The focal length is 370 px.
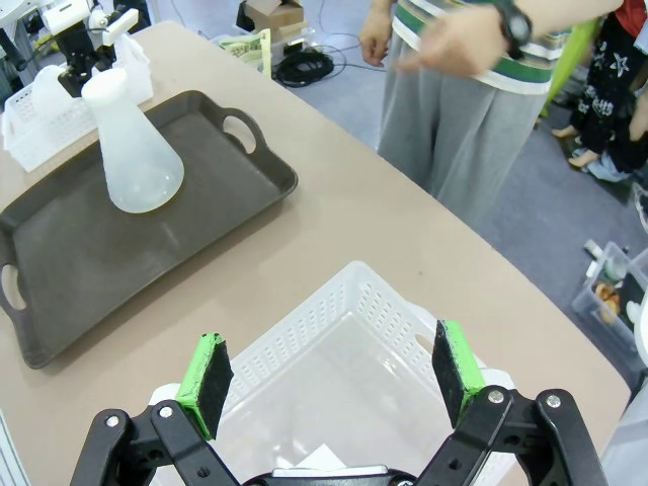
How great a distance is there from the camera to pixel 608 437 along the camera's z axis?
0.928ft

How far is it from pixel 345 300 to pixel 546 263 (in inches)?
57.95

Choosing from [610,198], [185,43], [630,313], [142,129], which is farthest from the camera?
[610,198]

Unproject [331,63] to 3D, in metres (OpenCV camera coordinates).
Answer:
(0.040, -1.162, 2.066)

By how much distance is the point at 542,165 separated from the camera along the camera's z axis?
5.769 ft

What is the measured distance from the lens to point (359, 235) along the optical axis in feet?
1.367

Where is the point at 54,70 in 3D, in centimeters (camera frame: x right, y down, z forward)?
(-51.5, -34.5, 50.0)

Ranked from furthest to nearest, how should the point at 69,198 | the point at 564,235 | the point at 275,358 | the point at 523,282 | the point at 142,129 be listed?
the point at 564,235 → the point at 69,198 → the point at 523,282 → the point at 142,129 → the point at 275,358

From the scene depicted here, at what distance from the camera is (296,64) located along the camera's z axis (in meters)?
2.039

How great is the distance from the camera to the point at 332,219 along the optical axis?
42.8 centimetres

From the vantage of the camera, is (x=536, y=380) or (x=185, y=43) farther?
(x=185, y=43)

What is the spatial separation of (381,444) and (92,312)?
1.097 feet

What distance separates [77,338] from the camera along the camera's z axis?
318 mm

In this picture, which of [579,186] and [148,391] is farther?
[579,186]

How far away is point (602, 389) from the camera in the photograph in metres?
0.315

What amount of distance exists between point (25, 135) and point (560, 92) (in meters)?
2.890

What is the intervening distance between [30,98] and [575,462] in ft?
2.815

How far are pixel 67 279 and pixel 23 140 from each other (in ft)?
0.884

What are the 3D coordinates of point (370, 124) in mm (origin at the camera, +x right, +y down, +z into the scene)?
(235, -669, 1840)

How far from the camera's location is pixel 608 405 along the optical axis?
0.996ft

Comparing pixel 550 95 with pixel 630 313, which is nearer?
pixel 630 313

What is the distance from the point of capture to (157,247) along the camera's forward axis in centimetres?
39.8

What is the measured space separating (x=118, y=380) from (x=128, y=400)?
0.080ft
